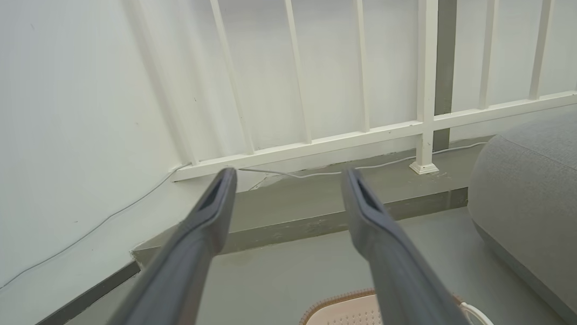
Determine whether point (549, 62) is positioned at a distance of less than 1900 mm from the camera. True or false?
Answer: true
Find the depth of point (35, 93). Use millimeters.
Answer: 566 mm
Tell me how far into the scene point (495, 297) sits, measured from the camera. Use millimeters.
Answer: 553 mm
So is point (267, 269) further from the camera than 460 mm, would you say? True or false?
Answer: true
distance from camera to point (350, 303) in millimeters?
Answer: 476 mm
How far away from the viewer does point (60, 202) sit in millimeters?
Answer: 642 mm
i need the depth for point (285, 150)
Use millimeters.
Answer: 862 mm
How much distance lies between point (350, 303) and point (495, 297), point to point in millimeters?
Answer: 337 mm
